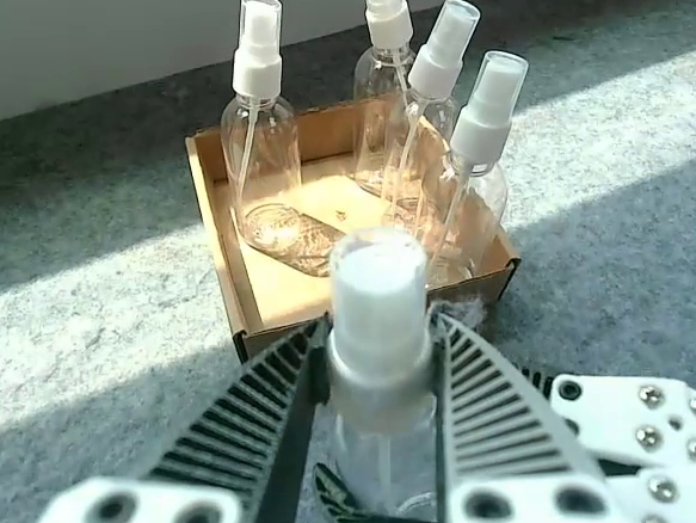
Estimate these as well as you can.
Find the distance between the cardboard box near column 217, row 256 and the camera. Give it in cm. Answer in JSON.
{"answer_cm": 28.3}
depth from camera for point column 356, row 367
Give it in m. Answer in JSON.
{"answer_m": 0.119}
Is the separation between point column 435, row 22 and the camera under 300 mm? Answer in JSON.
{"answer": false}
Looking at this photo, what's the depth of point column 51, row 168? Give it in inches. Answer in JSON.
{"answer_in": 14.9}
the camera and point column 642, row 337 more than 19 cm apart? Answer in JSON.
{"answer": true}
